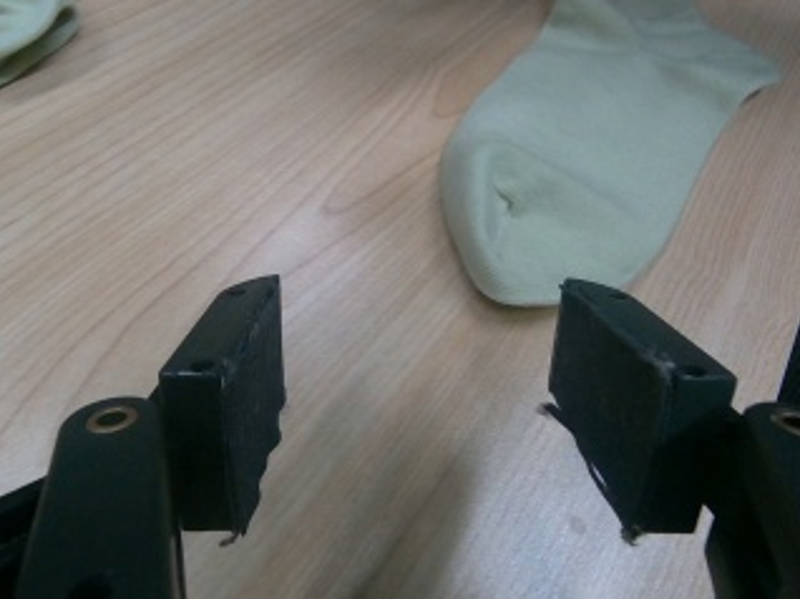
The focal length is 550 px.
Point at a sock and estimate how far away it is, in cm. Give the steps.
Location: (582, 139)
Edge pixels: (495, 85), (680, 211)
Size in pixels = √((680 - 495)² + (211 - 85)²) = 224 px
Real size ≈ 7.7 cm
Depth = focal length × real size / size in pixels = 550 × 7.7 / 224 = 18.9 cm
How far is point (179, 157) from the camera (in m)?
0.161
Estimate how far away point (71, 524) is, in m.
0.051
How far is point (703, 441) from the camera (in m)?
0.070
